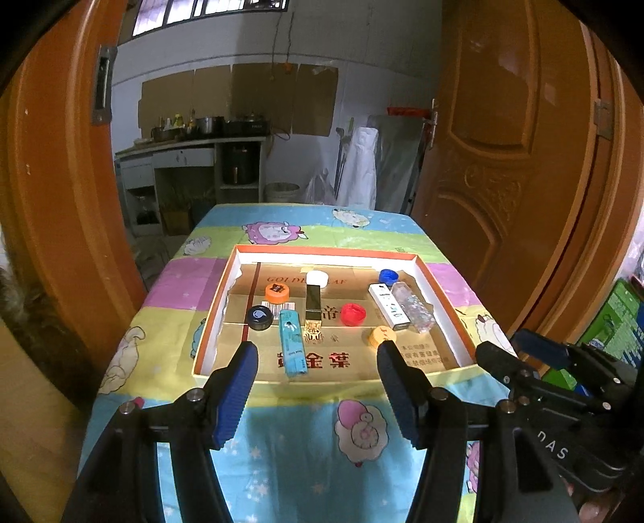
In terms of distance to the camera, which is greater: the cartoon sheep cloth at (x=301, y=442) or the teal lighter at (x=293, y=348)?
Of the cartoon sheep cloth at (x=301, y=442) and the teal lighter at (x=293, y=348), the more distant from the viewpoint is the teal lighter.
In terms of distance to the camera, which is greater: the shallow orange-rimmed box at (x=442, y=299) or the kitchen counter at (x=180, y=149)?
Of the shallow orange-rimmed box at (x=442, y=299) and the kitchen counter at (x=180, y=149), the more distant from the viewpoint is the kitchen counter.
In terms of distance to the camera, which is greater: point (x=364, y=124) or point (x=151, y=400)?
Of point (x=364, y=124) and point (x=151, y=400), the more distant from the viewpoint is point (x=364, y=124).
